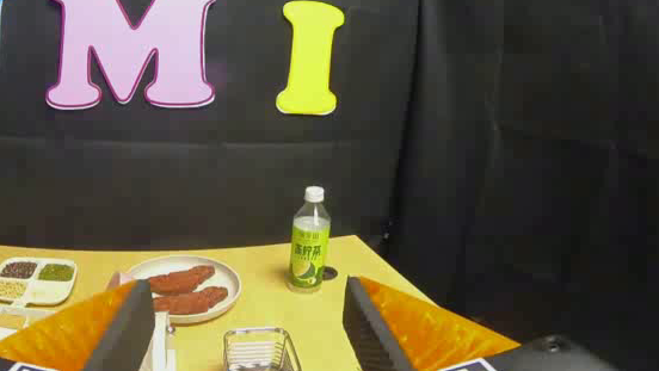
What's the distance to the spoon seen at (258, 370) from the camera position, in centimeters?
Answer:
about 40.1 cm
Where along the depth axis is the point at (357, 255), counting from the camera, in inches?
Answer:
about 31.3 in
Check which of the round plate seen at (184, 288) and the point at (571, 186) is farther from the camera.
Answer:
the point at (571, 186)
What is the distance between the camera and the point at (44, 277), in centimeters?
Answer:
about 52.1 cm
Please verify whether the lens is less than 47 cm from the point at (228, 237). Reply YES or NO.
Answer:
NO
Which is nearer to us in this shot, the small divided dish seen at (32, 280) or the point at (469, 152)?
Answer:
the small divided dish seen at (32, 280)
